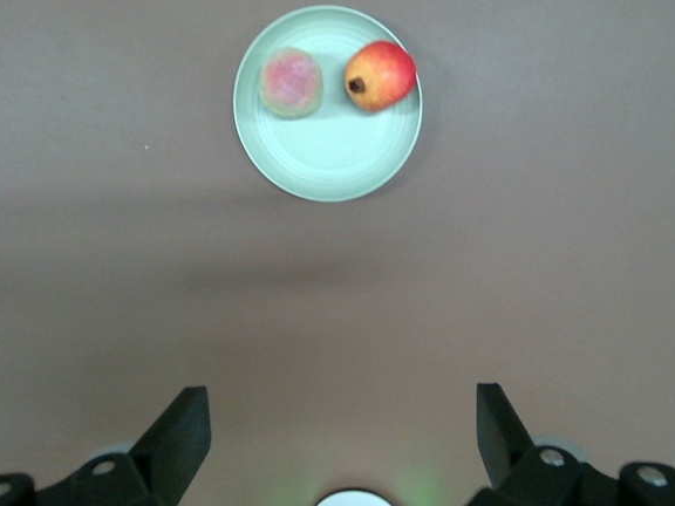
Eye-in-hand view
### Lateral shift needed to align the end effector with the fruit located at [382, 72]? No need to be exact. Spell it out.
Twenty-four millimetres to the right

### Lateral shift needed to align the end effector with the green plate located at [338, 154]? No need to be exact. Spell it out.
Twenty-nine millimetres to the left

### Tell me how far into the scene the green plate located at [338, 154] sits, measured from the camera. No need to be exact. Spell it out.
Five hundred sixty-nine millimetres

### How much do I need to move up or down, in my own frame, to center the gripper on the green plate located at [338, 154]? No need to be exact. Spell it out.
One hundred three millimetres up

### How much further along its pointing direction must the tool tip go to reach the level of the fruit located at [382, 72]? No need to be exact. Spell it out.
Three hundred forty-two millimetres

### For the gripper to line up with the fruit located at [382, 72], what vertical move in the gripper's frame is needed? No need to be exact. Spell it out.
One hundred eighty-six millimetres up

